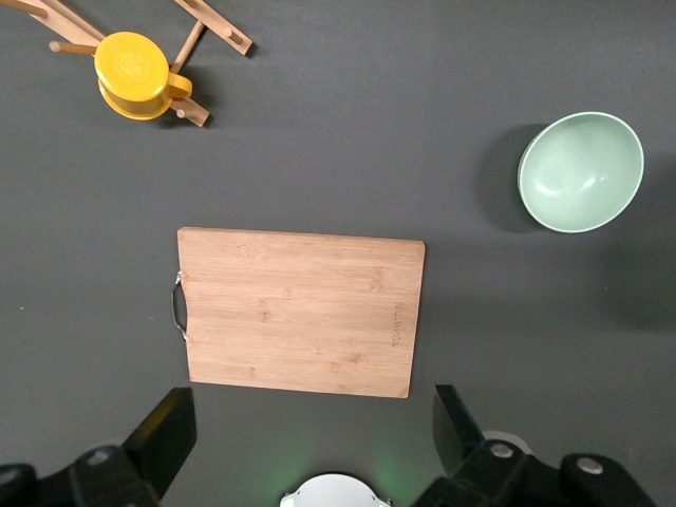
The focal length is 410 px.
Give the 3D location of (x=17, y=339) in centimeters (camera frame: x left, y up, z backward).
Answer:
(50.1, -12.6, -62.8)

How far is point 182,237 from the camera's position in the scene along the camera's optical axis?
1.805ft

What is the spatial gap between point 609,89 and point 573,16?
0.094 metres

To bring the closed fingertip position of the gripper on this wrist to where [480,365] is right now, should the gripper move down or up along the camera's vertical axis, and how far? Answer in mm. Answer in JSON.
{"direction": "down", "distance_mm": 95}

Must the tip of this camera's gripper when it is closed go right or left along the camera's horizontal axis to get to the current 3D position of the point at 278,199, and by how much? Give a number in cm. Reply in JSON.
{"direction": "left", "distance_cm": 7.2}

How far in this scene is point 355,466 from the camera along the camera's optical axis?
66.1 cm

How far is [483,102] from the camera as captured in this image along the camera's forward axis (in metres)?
0.490

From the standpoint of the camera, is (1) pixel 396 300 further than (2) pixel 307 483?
No

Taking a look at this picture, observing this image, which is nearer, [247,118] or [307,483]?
[247,118]

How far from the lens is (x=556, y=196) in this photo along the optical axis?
1.664 ft

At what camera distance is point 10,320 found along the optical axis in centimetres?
61.8

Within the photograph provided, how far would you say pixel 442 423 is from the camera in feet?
0.448

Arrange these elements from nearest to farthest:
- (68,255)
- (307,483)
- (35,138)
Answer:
(35,138) → (68,255) → (307,483)

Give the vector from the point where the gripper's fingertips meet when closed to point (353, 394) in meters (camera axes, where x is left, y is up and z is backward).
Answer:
(-0.029, -0.142, -0.449)

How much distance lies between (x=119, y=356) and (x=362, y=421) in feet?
1.273

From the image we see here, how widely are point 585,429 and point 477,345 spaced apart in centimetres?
22.3

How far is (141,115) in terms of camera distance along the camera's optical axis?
465 millimetres

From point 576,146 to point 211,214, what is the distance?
46.8 centimetres

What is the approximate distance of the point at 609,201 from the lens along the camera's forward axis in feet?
1.563

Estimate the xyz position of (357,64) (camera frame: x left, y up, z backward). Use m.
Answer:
(-0.020, 0.231, -0.487)

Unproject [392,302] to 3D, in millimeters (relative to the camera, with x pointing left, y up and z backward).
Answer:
(-70, -61, -560)

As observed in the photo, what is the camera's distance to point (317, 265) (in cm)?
55.0

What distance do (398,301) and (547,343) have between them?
225 millimetres

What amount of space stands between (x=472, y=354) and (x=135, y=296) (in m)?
0.496

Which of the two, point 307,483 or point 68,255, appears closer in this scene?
point 68,255

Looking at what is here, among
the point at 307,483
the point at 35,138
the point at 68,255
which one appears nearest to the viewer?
the point at 35,138

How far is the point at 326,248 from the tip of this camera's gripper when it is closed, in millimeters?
386
